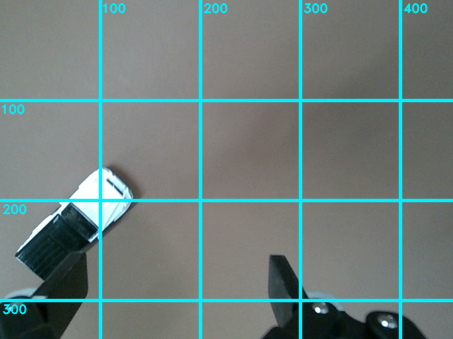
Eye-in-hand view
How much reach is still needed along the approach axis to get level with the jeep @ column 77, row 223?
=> 5.4 inches.
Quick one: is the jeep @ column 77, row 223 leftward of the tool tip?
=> Yep.
